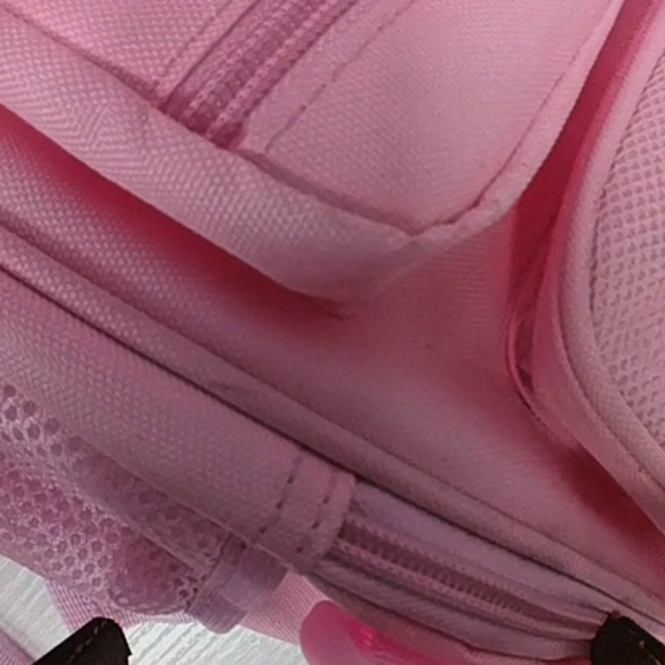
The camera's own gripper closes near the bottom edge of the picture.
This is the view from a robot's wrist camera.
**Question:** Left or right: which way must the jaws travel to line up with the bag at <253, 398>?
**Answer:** left

